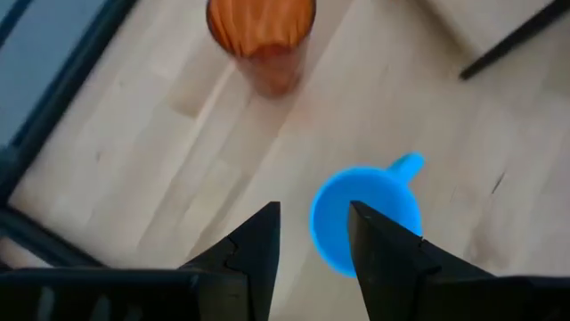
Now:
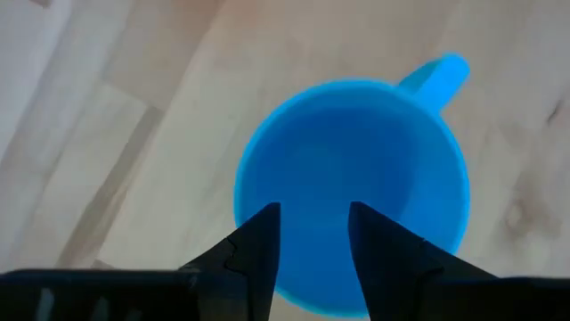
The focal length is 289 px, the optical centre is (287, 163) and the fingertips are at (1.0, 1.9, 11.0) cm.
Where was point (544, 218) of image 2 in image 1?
[494, 253]
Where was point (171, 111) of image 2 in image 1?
[256, 177]
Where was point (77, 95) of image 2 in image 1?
[204, 165]
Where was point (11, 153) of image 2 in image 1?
[166, 197]
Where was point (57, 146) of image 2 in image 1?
[191, 193]
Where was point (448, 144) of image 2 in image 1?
[411, 202]
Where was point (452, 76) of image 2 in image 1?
[415, 163]
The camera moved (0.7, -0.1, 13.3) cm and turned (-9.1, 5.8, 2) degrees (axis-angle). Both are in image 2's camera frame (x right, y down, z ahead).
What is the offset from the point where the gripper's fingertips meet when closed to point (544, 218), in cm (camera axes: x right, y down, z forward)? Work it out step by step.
In image 1: (494, 253)
Lens distortion: small
Corrected for the turn = (494, 253) rotated by (9.1, -5.8, -2) degrees = (449, 195)
Parallax in x = 449 − 544 = -95 px
Pixels from centre = 449 − 287 = 162 px
Depth = (focal length × move right − pixels from centre × move ahead) ÷ parallax = (289 × 0.7 − 162 × 13.3) ÷ (-95) = (202.3 − 2154.6) ÷ (-95) = -1952.3 ÷ (-95) = 20.6 cm
Right of the camera ≈ 18.6 cm
Down from the camera ≈ 3.9 cm
Offset = (right, down, depth) − fingertips = (18.6, 3.9, 20.6) − (1.0, 1.9, 11.0) = (17.6, 2.0, 9.6) cm
If I closed now, would that point be between the fingertips? no
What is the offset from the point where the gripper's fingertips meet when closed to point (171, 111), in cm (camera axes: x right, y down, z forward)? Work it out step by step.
In image 1: (256, 177)
Lens distortion: small
Corrected for the turn = (256, 177) rotated by (9.1, -5.8, -2) degrees = (225, 132)
Parallax in x = 225 − 171 = 54 px
Pixels from centre = 225 − 287 = -62 px
Depth = (focal length × move right − pixels from centre × move ahead) ÷ parallax = (289 × 0.7 − (-62) × 13.3) ÷ 54 = (202.3 − (-824.6)) ÷ 54 = 1026.9 ÷ 54 = 19.0 cm
Right of the camera = (x − centre x) × depth ÷ focal length = (171 − 287) × 19.0 ÷ 289 = -7.6 cm
Down from the camera = (y − centre y) × depth ÷ focal length = (111 − 163) × 19.0 ÷ 289 = -3.4 cm
Offset = (right, down, depth) − fingertips = (-7.6, -3.4, 19.0) − (1.0, 1.9, 11.0) = (-8.6, -5.3, 8.0) cm
If I closed now, would that point be between the fingertips? no
